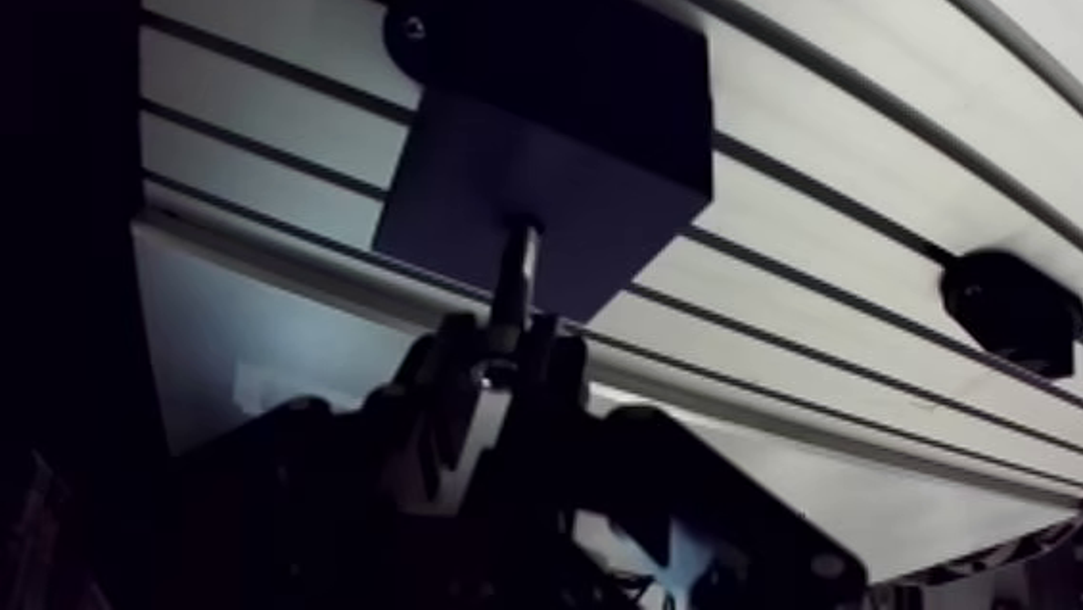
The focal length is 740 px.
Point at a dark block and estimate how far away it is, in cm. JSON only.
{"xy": [564, 123], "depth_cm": 17.5}
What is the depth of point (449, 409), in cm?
14.5
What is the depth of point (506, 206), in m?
0.194
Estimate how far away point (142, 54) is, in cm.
23.4
